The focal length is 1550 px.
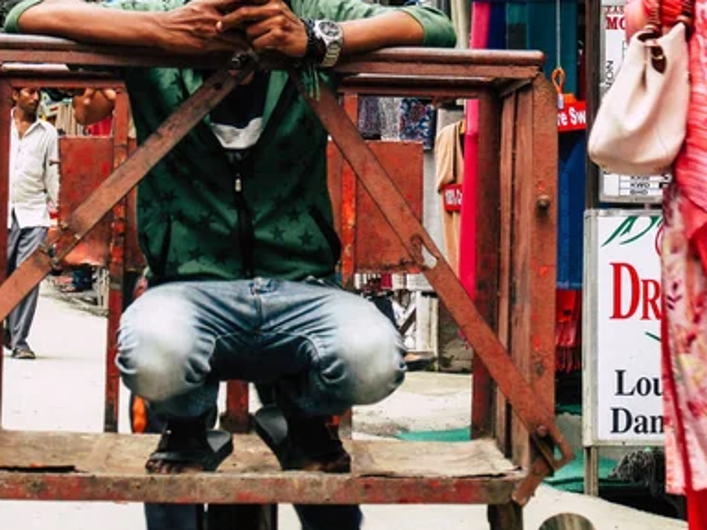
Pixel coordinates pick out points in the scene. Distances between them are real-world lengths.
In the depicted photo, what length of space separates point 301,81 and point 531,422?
2.41ft

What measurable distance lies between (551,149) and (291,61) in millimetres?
522

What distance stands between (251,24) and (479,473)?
931 mm

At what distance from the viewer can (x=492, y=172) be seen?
3336mm

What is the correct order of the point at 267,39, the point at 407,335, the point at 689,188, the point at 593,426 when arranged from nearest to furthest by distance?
1. the point at 267,39
2. the point at 689,188
3. the point at 593,426
4. the point at 407,335

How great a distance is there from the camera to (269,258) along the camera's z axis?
307cm

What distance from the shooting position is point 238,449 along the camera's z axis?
3.49m

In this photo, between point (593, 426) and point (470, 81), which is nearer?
point (470, 81)

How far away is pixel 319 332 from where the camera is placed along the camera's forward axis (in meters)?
2.91

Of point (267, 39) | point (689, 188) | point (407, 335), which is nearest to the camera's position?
point (267, 39)

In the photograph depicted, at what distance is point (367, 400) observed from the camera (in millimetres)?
2903

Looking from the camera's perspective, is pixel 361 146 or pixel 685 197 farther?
pixel 685 197

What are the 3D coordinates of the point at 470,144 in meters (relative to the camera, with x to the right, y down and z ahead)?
(0.53, -0.55, 7.06)

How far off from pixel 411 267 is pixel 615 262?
245cm

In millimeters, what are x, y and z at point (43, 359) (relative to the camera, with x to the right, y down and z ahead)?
(-2134, 653, 10579)

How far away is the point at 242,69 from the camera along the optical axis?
2740mm

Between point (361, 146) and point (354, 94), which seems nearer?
point (361, 146)

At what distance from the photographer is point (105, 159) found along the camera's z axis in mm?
4018

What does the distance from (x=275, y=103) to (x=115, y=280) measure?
40.6 inches

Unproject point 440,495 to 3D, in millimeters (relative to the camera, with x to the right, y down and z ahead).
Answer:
(151, 400, 2692)

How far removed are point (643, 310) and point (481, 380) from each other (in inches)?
104

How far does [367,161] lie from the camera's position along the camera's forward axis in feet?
9.18

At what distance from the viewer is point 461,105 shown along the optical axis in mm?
9285
